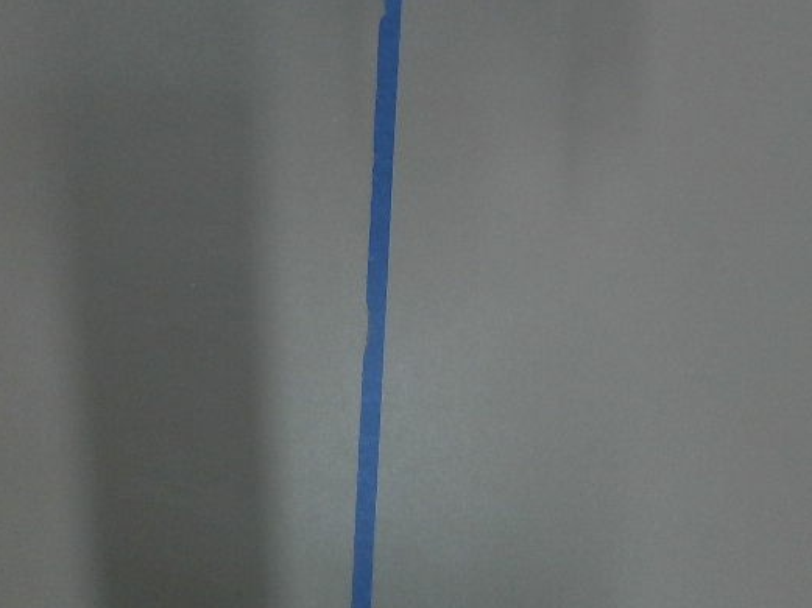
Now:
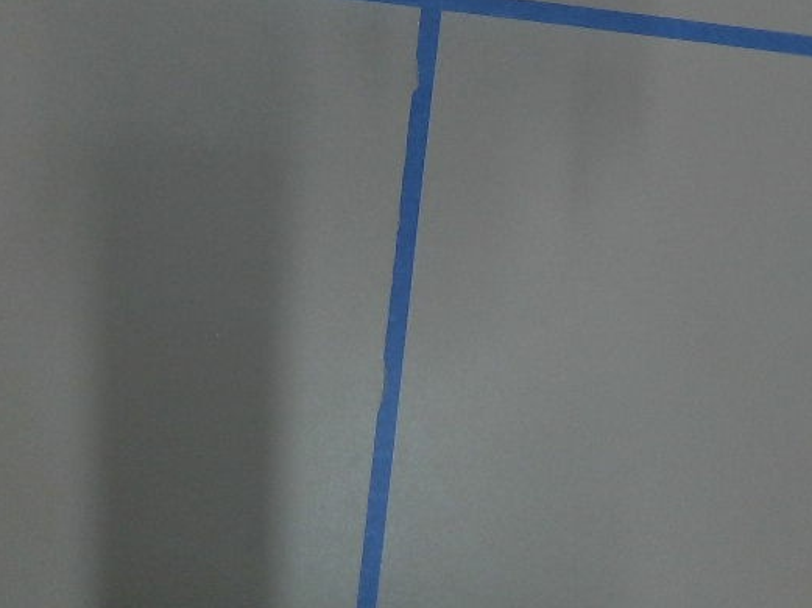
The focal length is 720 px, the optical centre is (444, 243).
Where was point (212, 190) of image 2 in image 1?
[177, 135]
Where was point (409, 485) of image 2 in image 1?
[399, 428]
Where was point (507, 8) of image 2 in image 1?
out of view
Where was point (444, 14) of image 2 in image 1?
out of view
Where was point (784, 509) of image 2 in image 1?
[784, 434]
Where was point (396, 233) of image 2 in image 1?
[372, 170]
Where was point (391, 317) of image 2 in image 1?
[372, 258]
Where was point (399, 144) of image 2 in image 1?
[369, 76]
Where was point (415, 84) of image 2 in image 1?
[382, 11]
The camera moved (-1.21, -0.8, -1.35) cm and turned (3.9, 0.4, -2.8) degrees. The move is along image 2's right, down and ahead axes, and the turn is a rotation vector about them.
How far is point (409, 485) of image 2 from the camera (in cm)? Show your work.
Match in image 1: (399, 428)
Lens distortion: small
Corrected for the turn = (399, 428) rotated by (-3.9, -0.4, 2.8) degrees = (383, 479)
Disparity in x = 383 - 409 = -26 px
Pixels from centre = 383 - 444 = -61 px
Depth = (focal length * move right - pixels from centre * move ahead) / disparity = (720 * (-1.21) - (-61) * (-1.35)) / (-26) = (-871.2 - 82.35) / (-26) = -953.55 / (-26) = 36.7 cm
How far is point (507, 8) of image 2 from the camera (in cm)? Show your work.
Match in image 1: out of view, so can't triangulate
Estimated depth ≈ 35.3 cm
